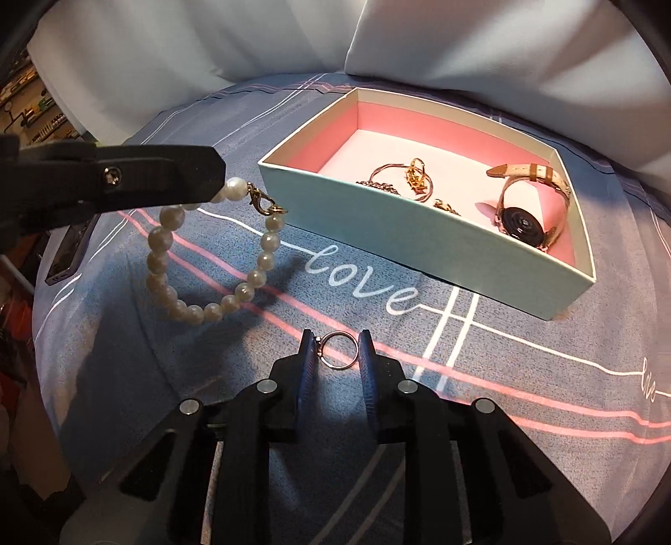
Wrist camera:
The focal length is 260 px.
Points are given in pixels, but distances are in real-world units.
straight-line distance pixel (442, 153) to pixel (503, 405) ... 21 cm
pixel (442, 127) depth ... 20 cm
pixel (503, 405) distance from lens ... 10 cm
real distance pixel (200, 96) to pixel (422, 366) ... 71 cm
